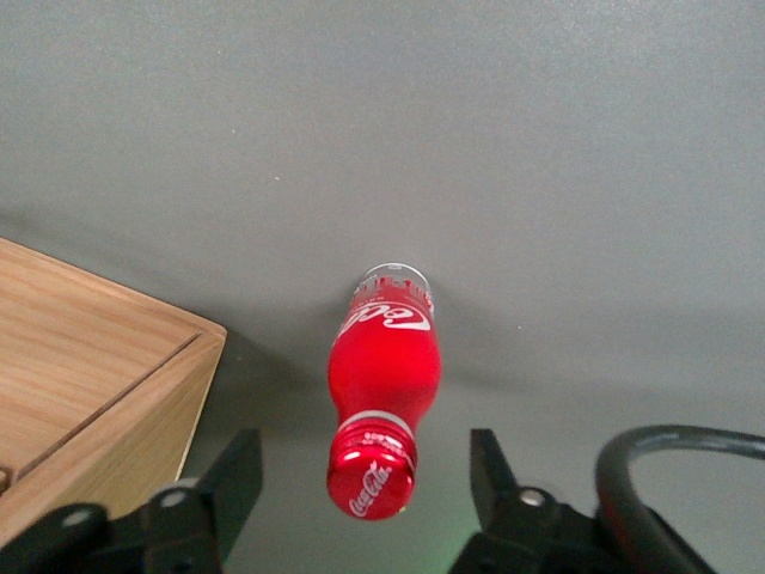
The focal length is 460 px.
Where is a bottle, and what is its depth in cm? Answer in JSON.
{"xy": [384, 373], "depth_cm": 18.0}
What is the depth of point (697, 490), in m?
0.358
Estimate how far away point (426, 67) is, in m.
0.276
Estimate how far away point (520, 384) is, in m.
0.334
